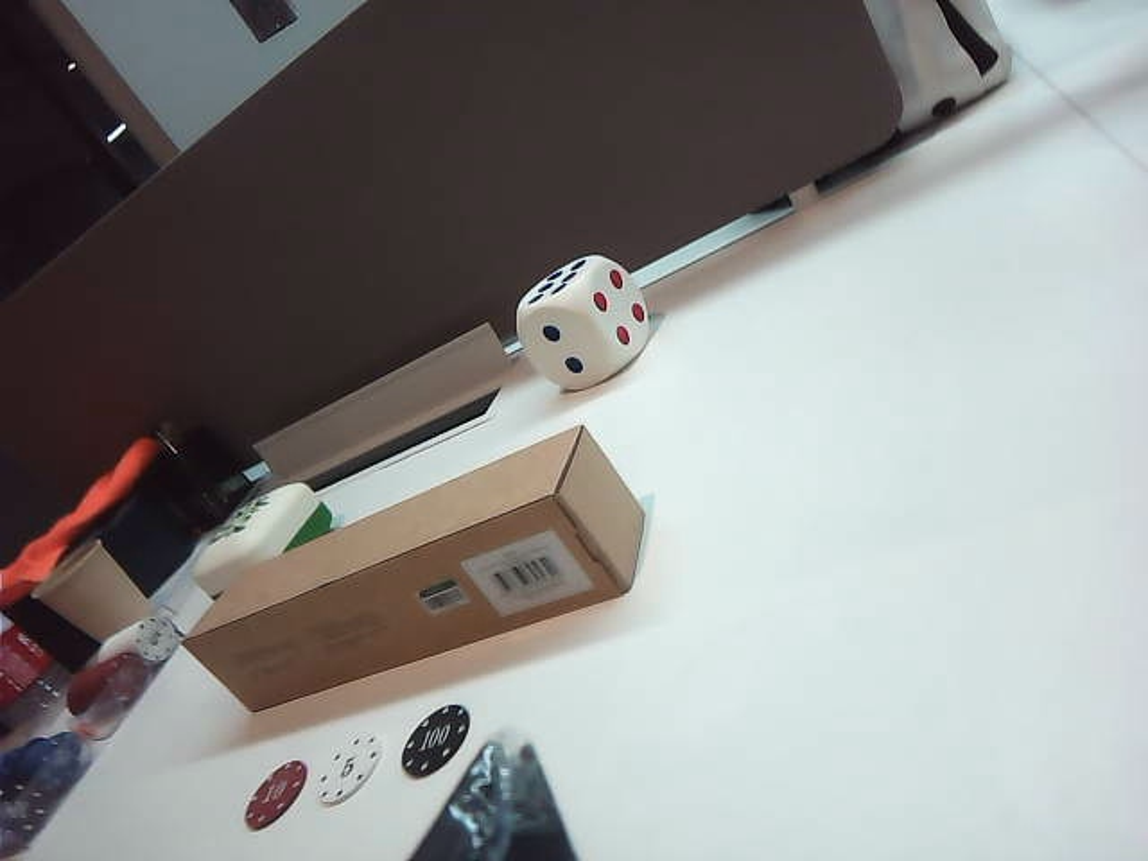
If a depth image from this camera shows near things brighter, would the white die seen at (x=583, y=323) appear brighter than the black chip seen at (x=434, y=739)?
no
Scanning the photo from top to bottom, do you reach the white die seen at (x=583, y=323) before the black chip seen at (x=434, y=739)?
yes
Would the horizontal pixel coordinate of the centre be larger than that of the white chip seen at (x=354, y=766)?
yes
